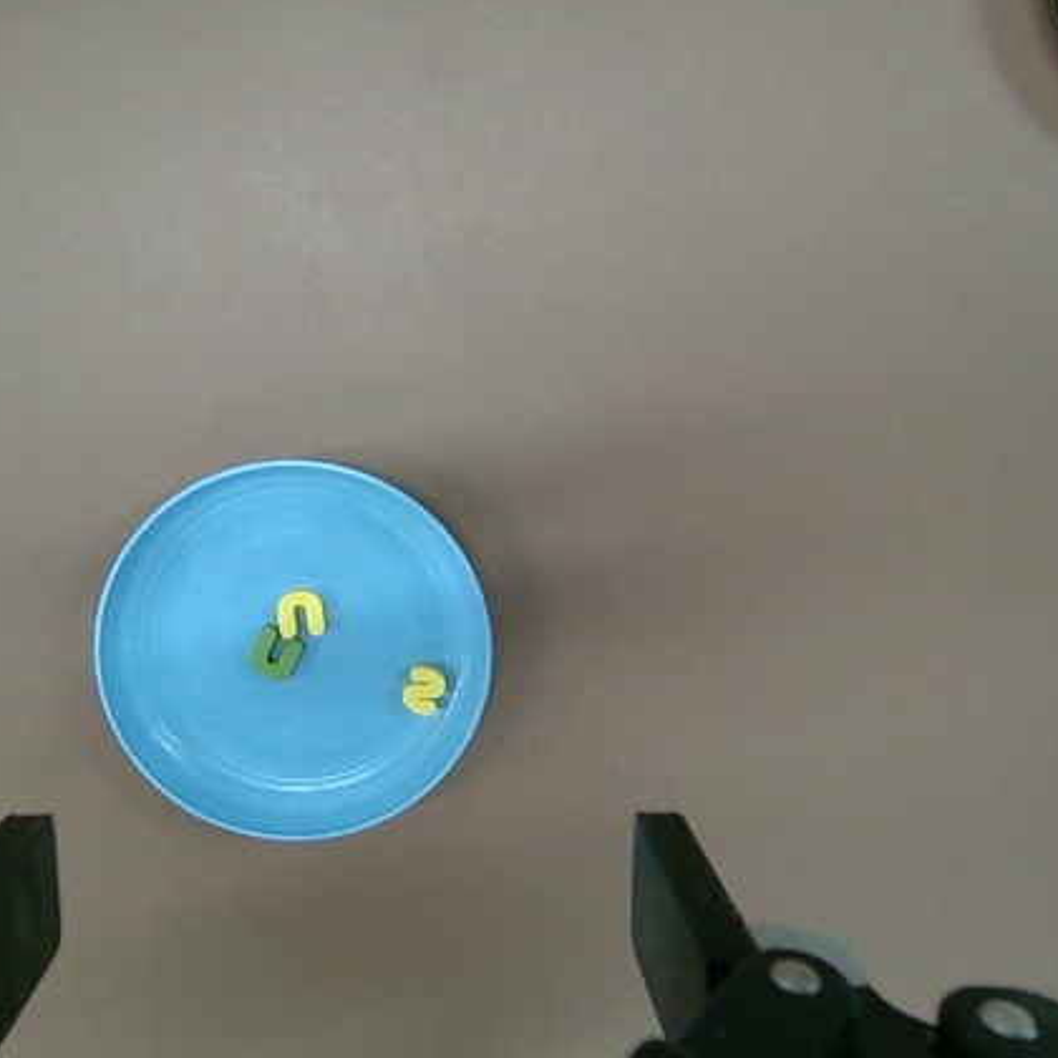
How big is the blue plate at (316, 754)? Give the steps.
Physical size: about 19.9 cm
Opposite edges: (96, 649), (489, 649)
Size in pixels = 489 - 96 = 393 px
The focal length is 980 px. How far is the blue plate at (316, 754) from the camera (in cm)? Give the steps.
Depth = focal length * physical size / size in pixels = 980 * 19.9 / 393 = 49.6 cm
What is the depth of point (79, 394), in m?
0.489
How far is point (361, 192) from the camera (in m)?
0.480
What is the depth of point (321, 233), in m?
0.482
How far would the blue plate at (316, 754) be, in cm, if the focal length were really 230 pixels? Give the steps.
Depth = focal length * physical size / size in pixels = 230 * 19.9 / 393 = 11.6 cm
